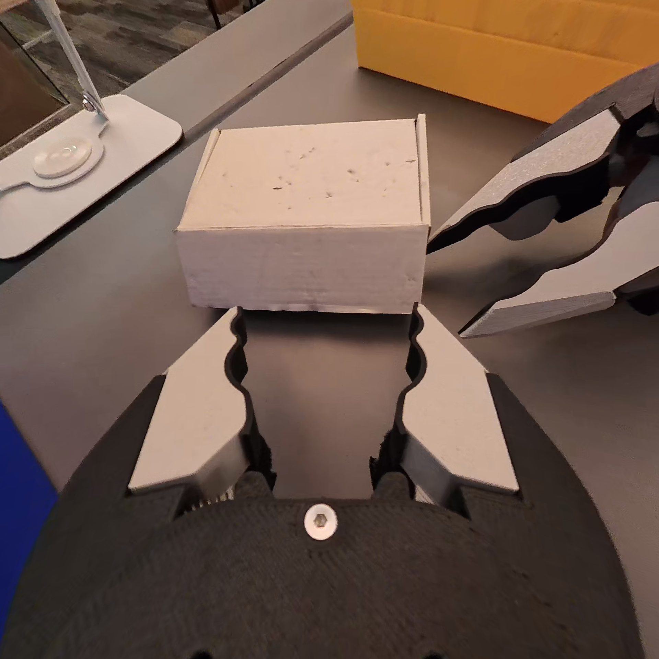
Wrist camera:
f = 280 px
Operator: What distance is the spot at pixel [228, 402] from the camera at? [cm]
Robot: 7.9
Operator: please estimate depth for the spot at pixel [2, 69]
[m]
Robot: 1.557
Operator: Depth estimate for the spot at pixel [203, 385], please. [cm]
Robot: 8.5
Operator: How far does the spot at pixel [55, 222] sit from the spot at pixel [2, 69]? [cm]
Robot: 244.9
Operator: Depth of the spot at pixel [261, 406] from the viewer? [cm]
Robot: 17.9
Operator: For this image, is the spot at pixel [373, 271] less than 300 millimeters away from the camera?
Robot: Yes.
